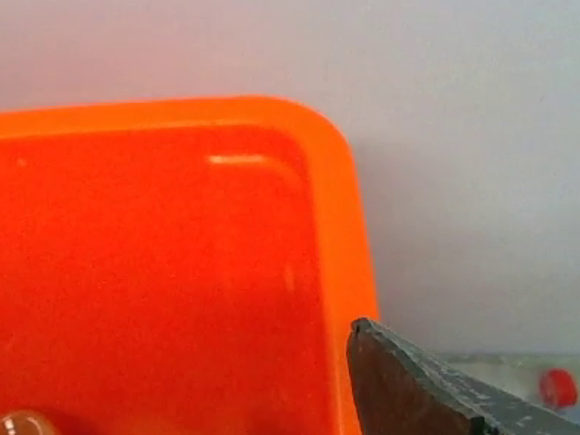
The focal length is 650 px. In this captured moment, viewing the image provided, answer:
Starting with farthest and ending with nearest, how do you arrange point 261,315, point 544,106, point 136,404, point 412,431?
point 136,404 → point 544,106 → point 261,315 → point 412,431

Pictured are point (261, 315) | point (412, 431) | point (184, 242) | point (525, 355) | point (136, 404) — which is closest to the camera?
point (412, 431)

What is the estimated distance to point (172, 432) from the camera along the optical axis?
482 mm

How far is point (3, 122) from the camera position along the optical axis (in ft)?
0.92

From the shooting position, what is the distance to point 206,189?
0.30 meters

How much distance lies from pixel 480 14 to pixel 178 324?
23.9 cm

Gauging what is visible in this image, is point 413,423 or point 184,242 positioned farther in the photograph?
point 184,242

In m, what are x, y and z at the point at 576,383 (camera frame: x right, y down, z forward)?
(0.248, 0.147, 0.602)

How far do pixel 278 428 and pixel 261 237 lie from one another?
176mm

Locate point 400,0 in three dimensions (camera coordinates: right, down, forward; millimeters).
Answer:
(56, -114, 359)

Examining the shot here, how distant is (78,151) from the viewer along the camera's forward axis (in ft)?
0.93

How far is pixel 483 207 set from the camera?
0.48 meters

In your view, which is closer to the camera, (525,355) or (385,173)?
(385,173)

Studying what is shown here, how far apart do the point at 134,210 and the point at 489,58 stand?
218 millimetres

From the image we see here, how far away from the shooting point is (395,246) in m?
0.51

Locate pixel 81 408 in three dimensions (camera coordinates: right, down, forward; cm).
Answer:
(-15.5, 14.3, 45.6)

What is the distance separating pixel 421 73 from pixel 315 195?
0.18m

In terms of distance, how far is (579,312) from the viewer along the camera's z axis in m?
0.58

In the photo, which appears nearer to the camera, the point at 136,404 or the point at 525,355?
the point at 136,404

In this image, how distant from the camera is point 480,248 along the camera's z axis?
0.51 meters

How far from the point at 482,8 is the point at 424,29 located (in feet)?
0.10

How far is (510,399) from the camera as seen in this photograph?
100 millimetres

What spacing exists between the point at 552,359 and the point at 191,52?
17.25 inches
